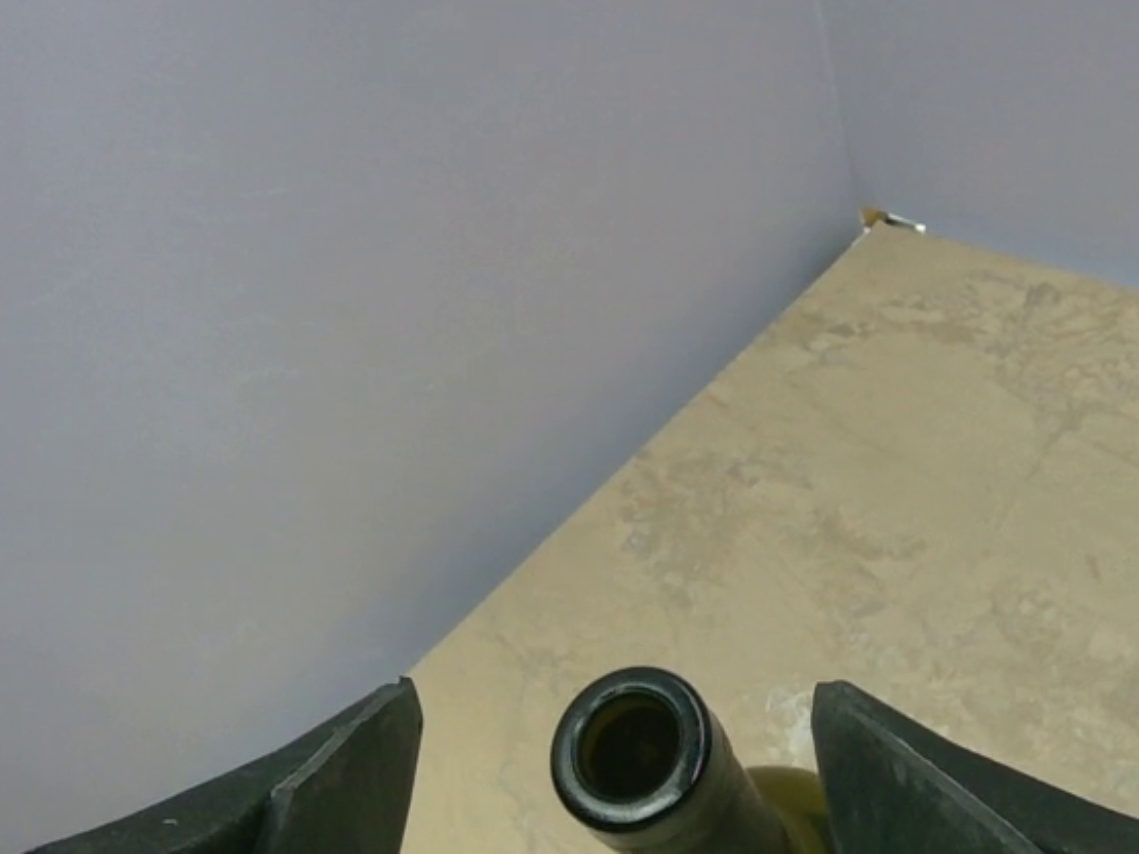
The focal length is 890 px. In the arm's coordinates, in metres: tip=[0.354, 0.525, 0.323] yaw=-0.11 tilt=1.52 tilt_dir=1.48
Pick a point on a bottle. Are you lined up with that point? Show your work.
Bottle: pixel (719, 826)
Where the gripper would land if lowered vertically: (640, 730)
Error right in the image ≈ 0.009 m
Error up in the image ≈ -0.012 m
Image right, in the arm's axes = (cos(yaw), sin(yaw)) = (cos(-0.11), sin(-0.11)) = (0.994, -0.110)
Image up, in the arm's axes = (-sin(yaw), cos(yaw)) = (0.110, 0.994)
Move = error right × image right + error up × image up = 0.009 × (0.994, -0.110) + (-0.012) × (0.110, 0.994) = (0.008, -0.013) m
Goal = tip + move = (0.354, 0.525) + (0.008, -0.013) = (0.362, 0.512) m
Length of the move = √(0.008² + (-0.013)²) = 0.015 m
Lined up (within 0.02 m)? 0.015 < 0.02, so yes
